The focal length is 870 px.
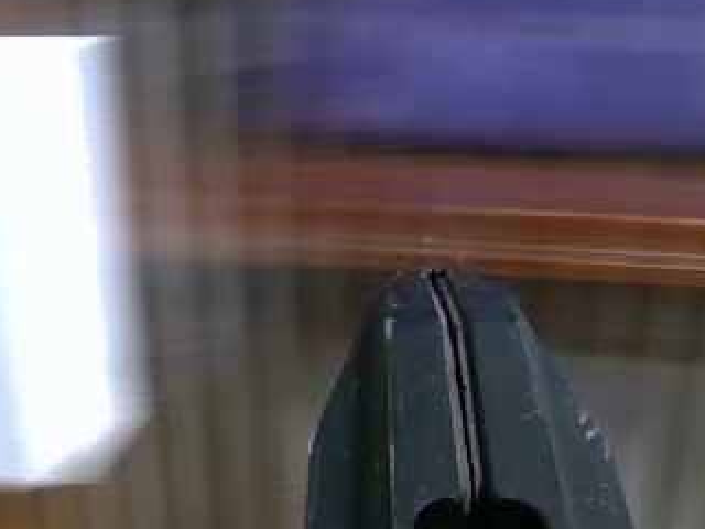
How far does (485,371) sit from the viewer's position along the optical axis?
0.08 meters

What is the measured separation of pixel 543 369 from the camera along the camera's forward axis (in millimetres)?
84

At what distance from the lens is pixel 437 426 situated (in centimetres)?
7.6

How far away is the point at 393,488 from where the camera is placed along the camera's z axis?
0.07 metres

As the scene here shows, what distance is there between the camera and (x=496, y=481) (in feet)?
0.24

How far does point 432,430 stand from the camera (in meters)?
0.08

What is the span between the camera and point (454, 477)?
0.07 meters

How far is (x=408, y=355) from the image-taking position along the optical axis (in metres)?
0.08

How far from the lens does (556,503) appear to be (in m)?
0.07
